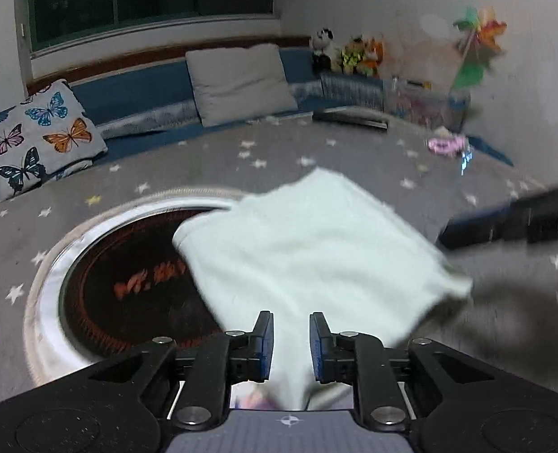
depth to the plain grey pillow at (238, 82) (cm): 175.0
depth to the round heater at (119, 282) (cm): 29.2
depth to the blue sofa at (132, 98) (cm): 161.3
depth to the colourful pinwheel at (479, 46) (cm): 118.1
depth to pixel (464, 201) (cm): 40.1
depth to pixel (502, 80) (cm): 122.7
